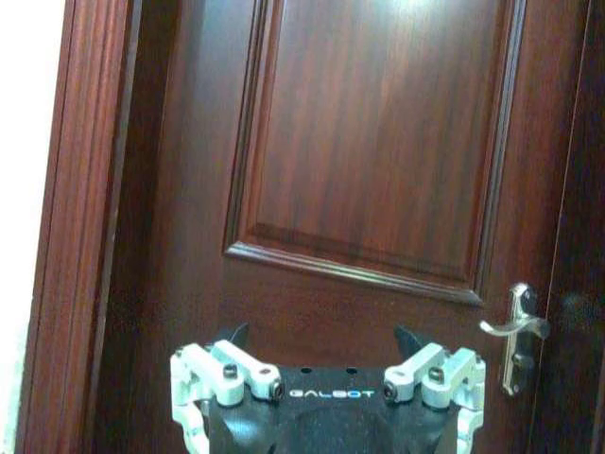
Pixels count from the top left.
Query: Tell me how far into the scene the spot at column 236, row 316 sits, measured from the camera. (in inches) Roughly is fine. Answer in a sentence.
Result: The distance from the camera to the spot at column 236, row 316 is 19 inches.
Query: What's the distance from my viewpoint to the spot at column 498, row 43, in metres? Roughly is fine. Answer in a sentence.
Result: The z-distance from the camera to the spot at column 498, row 43 is 0.52 metres.
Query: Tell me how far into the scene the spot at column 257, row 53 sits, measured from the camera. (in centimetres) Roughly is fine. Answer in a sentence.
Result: The spot at column 257, row 53 lies at roughly 48 centimetres from the camera.
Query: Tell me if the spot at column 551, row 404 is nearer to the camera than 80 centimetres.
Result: Yes.
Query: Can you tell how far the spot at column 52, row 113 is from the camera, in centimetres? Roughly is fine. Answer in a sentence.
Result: Looking through the camera, the spot at column 52, row 113 is about 36 centimetres away.
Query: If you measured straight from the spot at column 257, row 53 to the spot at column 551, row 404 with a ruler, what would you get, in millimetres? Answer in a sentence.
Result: The vector from the spot at column 257, row 53 to the spot at column 551, row 404 has a length of 644 millimetres.
